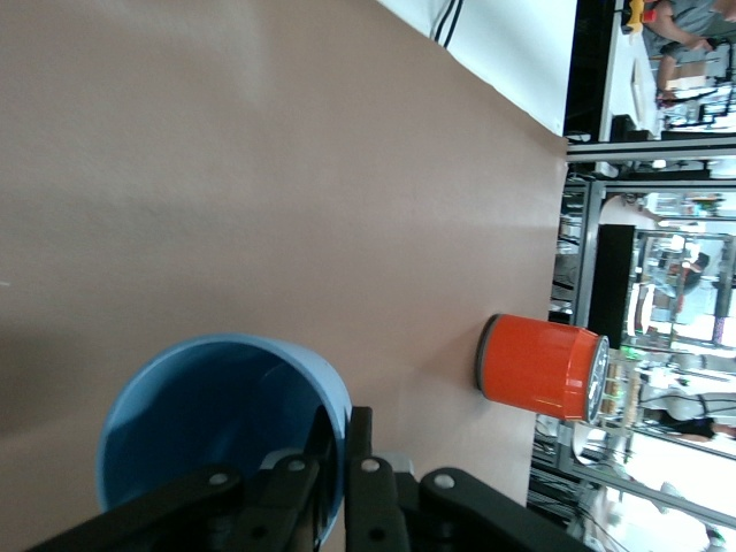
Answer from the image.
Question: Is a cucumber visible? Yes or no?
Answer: No.

Question: How far is the can at [538, 368] from me, looking through this camera (inches)?
Answer: Roughly 31.3 in.

Question: Does this frame include the dark blue cup? Yes or no?
Answer: Yes.

